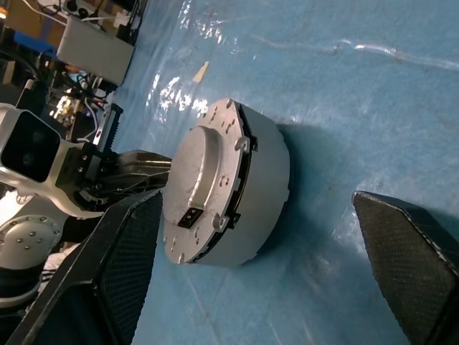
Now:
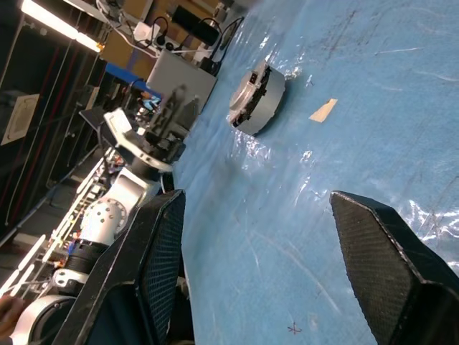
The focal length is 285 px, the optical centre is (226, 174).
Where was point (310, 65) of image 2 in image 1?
[196, 31]
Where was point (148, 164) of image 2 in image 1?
moved
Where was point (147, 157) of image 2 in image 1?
moved
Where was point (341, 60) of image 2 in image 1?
[214, 26]
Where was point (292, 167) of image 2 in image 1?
[180, 123]
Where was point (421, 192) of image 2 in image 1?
hidden
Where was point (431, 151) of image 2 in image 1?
[249, 97]
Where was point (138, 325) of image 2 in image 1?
on the gripper
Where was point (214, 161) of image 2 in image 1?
[130, 128]
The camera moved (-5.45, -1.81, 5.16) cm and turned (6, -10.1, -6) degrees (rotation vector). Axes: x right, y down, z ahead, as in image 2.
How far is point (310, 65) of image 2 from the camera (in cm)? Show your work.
In image 1: (196, 31)
Lens distortion: small
Corrected for the turn = (196, 31) rotated by (-6, 10.1, 6) degrees = (260, 67)
Disparity in x = 260 − 310 = -50 px
Pixels from centre = 260 − 226 = 34 px
Depth = (focal length × move right − pixels from centre × move ahead) / disparity = (285 × (-5.45) − 34 × 5.16) / (-50) = (-1553.25 − 175.44) / (-50) = -1728.69 / (-50) = 34.6 cm
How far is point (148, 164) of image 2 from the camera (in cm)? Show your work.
In image 1: it moved, so can't triangulate
Depth by eye ≈ 39.9 cm
